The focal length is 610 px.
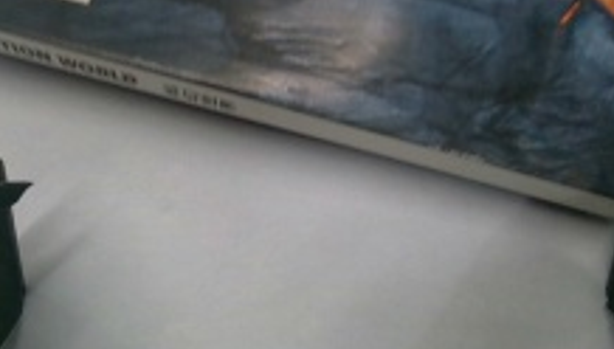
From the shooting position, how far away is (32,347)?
0.087m

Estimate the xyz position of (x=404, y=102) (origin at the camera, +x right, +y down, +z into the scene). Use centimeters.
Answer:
(1.5, -1.1, 9.8)

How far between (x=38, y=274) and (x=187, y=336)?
2.5 centimetres

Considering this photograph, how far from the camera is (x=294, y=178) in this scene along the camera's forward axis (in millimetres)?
101

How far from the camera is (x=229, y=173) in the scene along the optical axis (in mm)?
100

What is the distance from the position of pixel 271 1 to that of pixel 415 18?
24 mm

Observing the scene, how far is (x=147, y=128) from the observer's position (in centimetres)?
10.3

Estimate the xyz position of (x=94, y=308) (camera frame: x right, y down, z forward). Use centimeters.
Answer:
(-3.2, 2.0, 9.0)

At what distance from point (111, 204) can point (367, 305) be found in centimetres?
4.4

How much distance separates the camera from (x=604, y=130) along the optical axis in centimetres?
9.2

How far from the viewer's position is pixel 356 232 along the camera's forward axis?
97 mm

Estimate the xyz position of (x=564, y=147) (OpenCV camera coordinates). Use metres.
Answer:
(0.038, -0.004, 0.092)

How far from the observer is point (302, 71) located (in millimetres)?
99

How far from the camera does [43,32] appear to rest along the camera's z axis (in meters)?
0.097

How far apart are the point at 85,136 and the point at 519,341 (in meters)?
0.076

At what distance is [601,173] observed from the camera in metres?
0.090

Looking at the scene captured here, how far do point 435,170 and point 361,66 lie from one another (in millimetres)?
21

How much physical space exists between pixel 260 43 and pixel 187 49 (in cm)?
1.2
